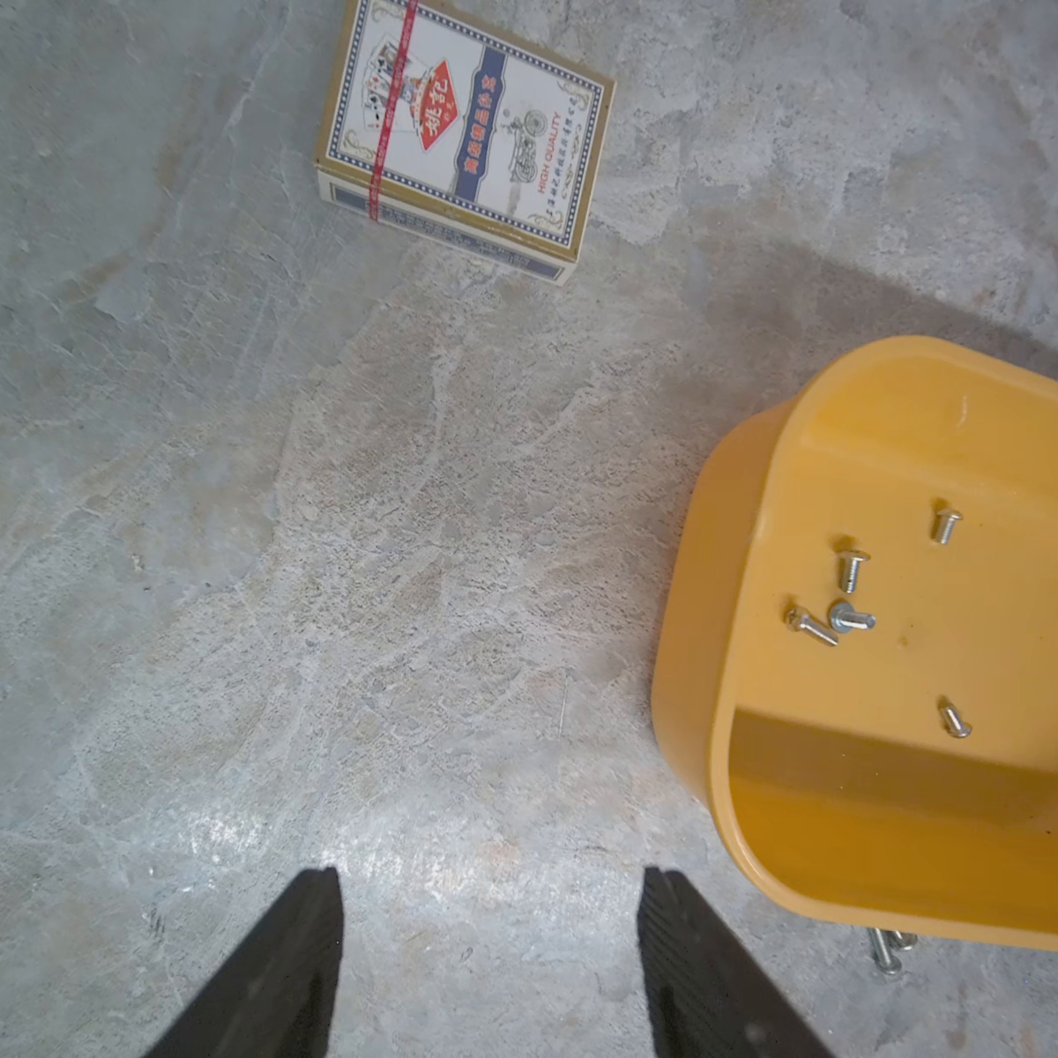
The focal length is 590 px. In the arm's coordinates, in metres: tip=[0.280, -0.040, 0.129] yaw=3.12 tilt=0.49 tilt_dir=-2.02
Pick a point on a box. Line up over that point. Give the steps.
Box: at (497, 130)
Spot straight below the gripper: (425, 696)
Error right in the image ≈ 0.022 m
Error up in the image ≈ 0.175 m
Image right, in the arm's axes = (cos(yaw), sin(yaw)) = (cos(3.12), sin(3.12)) = (-1.000, 0.022)
Image up, in the arm's axes = (-sin(yaw), cos(yaw)) = (-0.022, -1.000)
Move = error right × image right + error up × image up = 0.022 × (-1.000, 0.022) + 0.175 × (-0.022, -1.000) = (-0.026, -0.175) m
New position = tip + move = (0.280, -0.040) + (-0.026, -0.175) = (0.254, -0.215) m
Distance to move = √((-0.026)² + (-0.175)²) = 0.177 m
Lined up before the move (within 0.02 m)? 0.177 ≥ 0.02, so no
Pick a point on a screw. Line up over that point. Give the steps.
Screw: at (845, 619)
Spot straight below the gripper: (425, 696)
Error right in the image ≈ 0.164 m
Error up in the image ≈ 0.022 m
Image right, in the arm's axes = (cos(yaw), sin(yaw)) = (cos(3.12), sin(3.12)) = (-1.000, 0.022)
Image up, in the arm's axes = (-sin(yaw), cos(yaw)) = (-0.022, -1.000)
Move = error right × image right + error up × image up = 0.164 × (-1.000, 0.022) + 0.022 × (-0.022, -1.000) = (-0.164, -0.018) m
New position = tip + move = (0.280, -0.040) + (-0.164, -0.018) = (0.116, -0.058) m
Distance to move = √((-0.164)² + (-0.018)²) = 0.165 m
Lined up before the move (within 0.02 m)? 0.165 ≥ 0.02, so no
